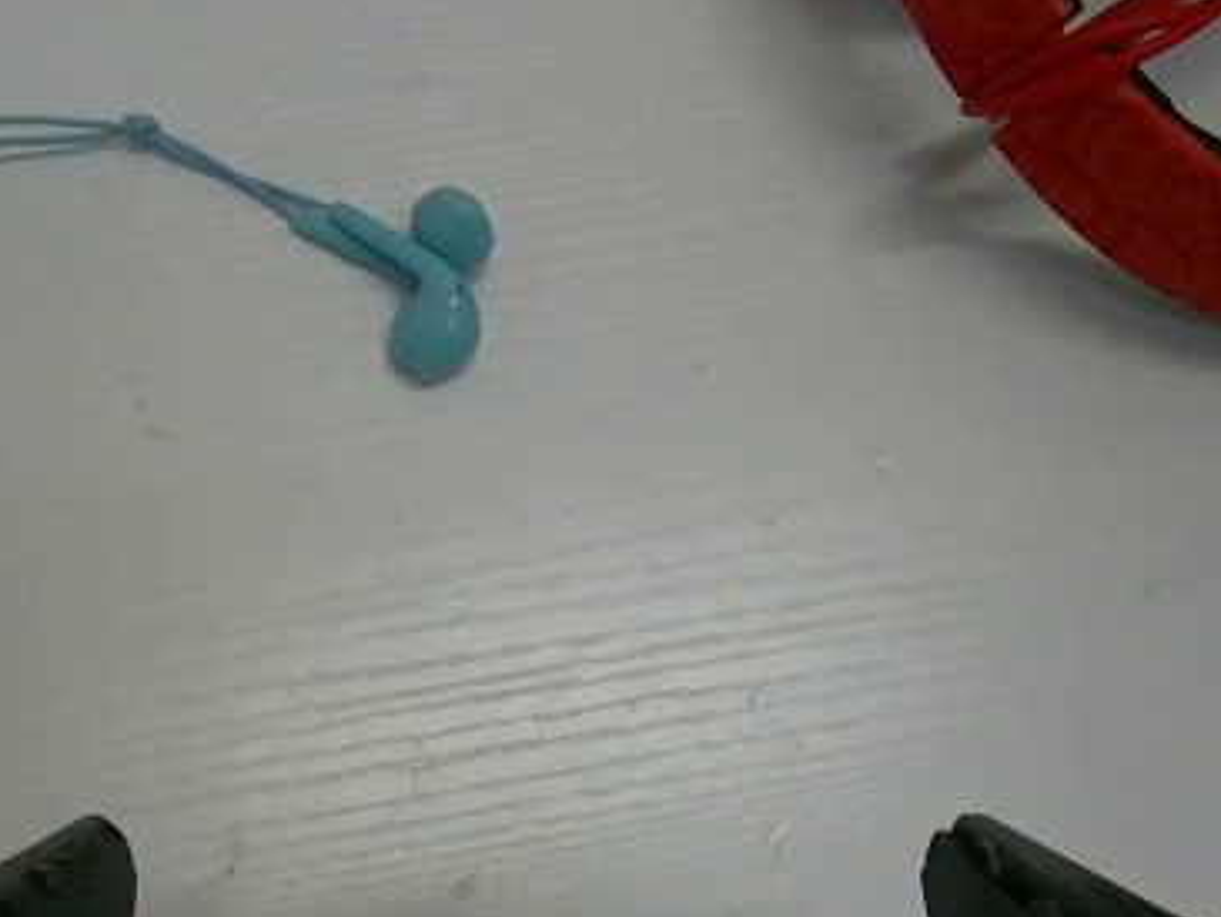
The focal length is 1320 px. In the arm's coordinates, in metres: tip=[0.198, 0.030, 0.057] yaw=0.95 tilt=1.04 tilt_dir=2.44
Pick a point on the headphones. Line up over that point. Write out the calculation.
Headphones: at (436, 332)
Spot straight below the gripper: (475, 864)
Error right in the picture ≈ -0.007 m
Error up in the picture ≈ 0.089 m
Picture right, in the arm's axes = (cos(yaw), sin(yaw)) = (cos(0.95), sin(0.95)) = (0.582, 0.813)
Picture up, in the arm's axes = (-sin(yaw), cos(yaw)) = (-0.813, 0.582)
Move = error right * picture right + error up * picture up = -0.007 * (0.582, 0.813) + 0.089 * (-0.813, 0.582) = (-0.076, 0.046) m
Target = tip + move = (0.198, 0.030) + (-0.076, 0.046) = (0.122, 0.076) m
Length of the move = sqrt((-0.076)^2 + 0.046^2) = 0.089 m
Lined up to begin with (within 0.02 m)? 0.089 >= 0.02, so no
